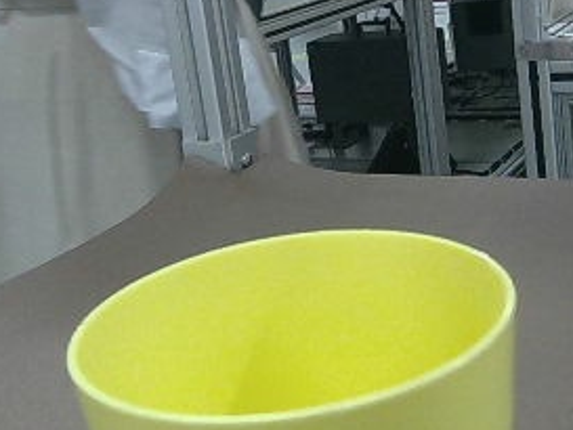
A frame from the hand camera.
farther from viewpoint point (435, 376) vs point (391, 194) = point (391, 194)
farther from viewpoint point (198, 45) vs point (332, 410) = point (198, 45)
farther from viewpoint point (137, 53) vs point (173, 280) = point (137, 53)
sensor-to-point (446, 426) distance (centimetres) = 16.3
